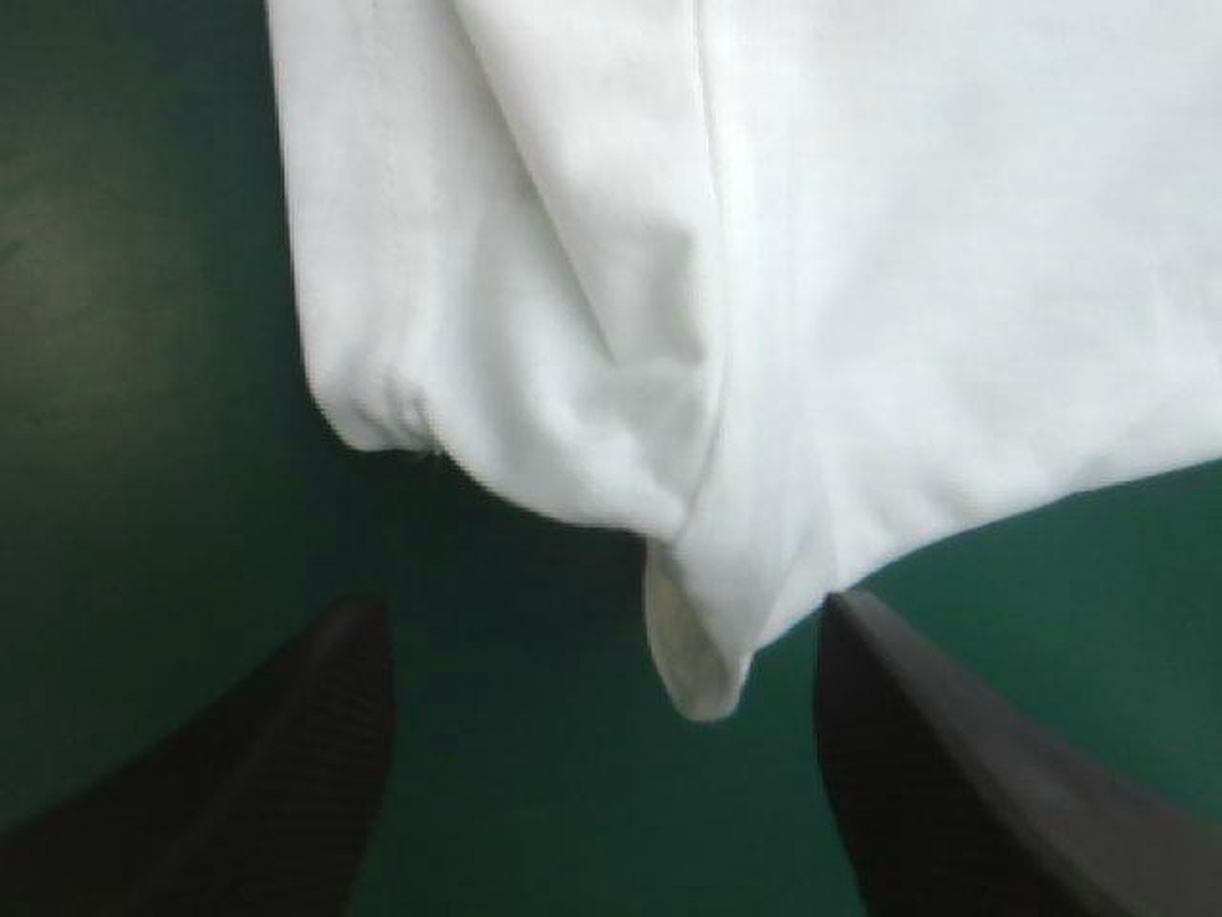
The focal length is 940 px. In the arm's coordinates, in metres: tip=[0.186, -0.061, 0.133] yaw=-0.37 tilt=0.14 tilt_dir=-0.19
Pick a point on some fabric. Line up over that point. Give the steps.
Fabric: at (795, 291)
Going straight down, the gripper lands at: (568, 491)
Offset right in the picture: about 0.038 m
Offset up in the picture: about 0.035 m
Picture right, in the arm's axes = (cos(yaw), sin(yaw)) = (cos(-0.37), sin(-0.37)) = (0.932, -0.362)
Picture up, in the arm's axes = (-sin(yaw), cos(yaw)) = (0.362, 0.932)
Move = offset right * picture right + offset up * picture up = 0.038 * (0.932, -0.362) + 0.035 * (0.362, 0.932) = (0.048, 0.019) m
Goal = tip + move = (0.186, -0.061) + (0.048, 0.019) = (0.234, -0.042) m
Length of the move = sqrt(0.048^2 + 0.019^2) = 0.052 m
Lined up before moving (within 0.02 m)? 0.052 >= 0.02, so no
